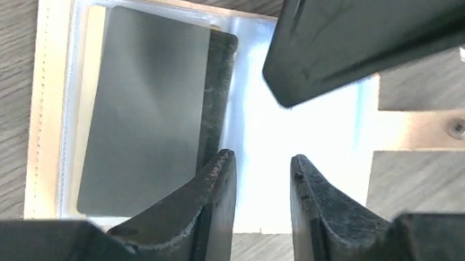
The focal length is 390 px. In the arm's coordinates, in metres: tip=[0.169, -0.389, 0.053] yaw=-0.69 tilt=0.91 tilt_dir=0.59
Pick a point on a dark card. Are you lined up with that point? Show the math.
Dark card: at (143, 114)
Where the gripper would land if lowered vertically: (234, 152)
Error right in the picture: about -0.042 m
Error up in the picture: about 0.019 m
Picture right, in the arm's axes = (cos(yaw), sin(yaw)) = (cos(-0.69), sin(-0.69)) = (0.771, -0.637)
Picture up, in the arm's axes = (-sin(yaw), cos(yaw)) = (0.637, 0.771)
Move = error right * picture right + error up * picture up = -0.042 * (0.771, -0.637) + 0.019 * (0.637, 0.771) = (-0.020, 0.041) m
New position = tip + move = (0.169, -0.389) + (-0.020, 0.041) = (0.149, -0.348) m
Length of the move = sqrt((-0.020)^2 + 0.041^2) = 0.046 m
Lined up (within 0.02 m)? 0.046 >= 0.02, so no
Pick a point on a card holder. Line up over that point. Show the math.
Card holder: at (255, 105)
Where the gripper would land if lowered vertically: (234, 152)
Error right in the picture: about 0.009 m
Error up in the picture: about 0.023 m
Picture right, in the arm's axes = (cos(yaw), sin(yaw)) = (cos(-0.69), sin(-0.69)) = (0.771, -0.637)
Picture up, in the arm's axes = (-sin(yaw), cos(yaw)) = (0.637, 0.771)
Move = error right * picture right + error up * picture up = 0.009 * (0.771, -0.637) + 0.023 * (0.637, 0.771) = (0.022, 0.012) m
New position = tip + move = (0.169, -0.389) + (0.022, 0.012) = (0.191, -0.377) m
Length of the move = sqrt(0.022^2 + 0.012^2) = 0.025 m
Lined up to begin with (within 0.02 m)? 0.025 >= 0.02, so no
